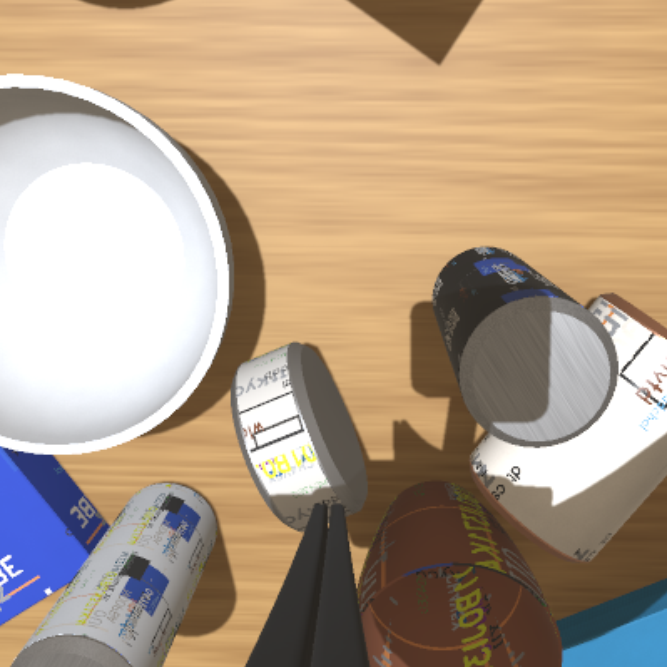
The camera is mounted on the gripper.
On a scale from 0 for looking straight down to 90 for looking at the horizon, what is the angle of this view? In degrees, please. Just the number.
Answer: 15
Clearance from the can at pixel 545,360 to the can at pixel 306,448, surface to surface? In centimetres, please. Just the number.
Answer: 6
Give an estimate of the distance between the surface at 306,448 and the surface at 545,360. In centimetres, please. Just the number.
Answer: 11
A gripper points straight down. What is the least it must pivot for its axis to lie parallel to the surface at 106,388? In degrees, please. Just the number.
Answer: 35
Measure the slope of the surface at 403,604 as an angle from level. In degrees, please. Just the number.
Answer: 78
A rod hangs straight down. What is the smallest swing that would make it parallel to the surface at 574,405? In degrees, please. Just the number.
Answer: 90
